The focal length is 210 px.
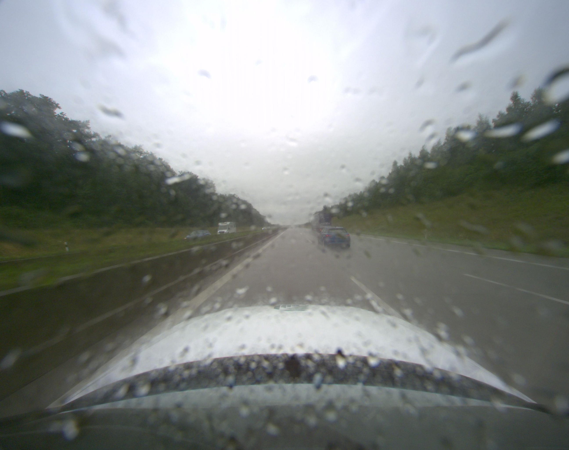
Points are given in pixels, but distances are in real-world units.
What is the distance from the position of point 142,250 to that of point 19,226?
41.1 m

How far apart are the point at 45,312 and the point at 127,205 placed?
57.8 meters

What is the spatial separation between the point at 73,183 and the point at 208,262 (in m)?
63.0

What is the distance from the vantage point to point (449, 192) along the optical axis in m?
35.1

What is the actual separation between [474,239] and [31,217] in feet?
187

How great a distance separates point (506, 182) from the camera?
25.5 m

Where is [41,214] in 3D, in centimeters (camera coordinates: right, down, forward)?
(-4093, -145, 3534)

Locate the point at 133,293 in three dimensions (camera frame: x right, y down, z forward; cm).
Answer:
(-263, 116, 362)

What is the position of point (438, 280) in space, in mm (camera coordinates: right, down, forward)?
(3954, 1476, 5624)

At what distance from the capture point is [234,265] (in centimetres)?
835

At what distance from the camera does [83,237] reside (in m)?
28.1

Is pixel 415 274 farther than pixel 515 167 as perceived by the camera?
No

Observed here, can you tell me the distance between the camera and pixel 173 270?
4.84m

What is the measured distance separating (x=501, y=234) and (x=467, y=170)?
22588 millimetres

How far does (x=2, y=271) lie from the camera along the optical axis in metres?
3.76

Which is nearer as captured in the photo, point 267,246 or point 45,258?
point 45,258

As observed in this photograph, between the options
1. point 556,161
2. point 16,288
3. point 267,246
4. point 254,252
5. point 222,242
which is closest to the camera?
point 16,288

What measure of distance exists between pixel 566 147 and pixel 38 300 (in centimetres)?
3292

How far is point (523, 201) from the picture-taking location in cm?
2000

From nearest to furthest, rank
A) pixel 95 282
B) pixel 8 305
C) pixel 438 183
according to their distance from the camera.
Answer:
pixel 8 305, pixel 95 282, pixel 438 183

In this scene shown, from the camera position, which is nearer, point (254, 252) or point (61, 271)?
point (61, 271)

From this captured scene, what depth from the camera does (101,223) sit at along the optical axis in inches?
1721

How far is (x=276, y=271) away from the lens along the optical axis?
23.2 feet
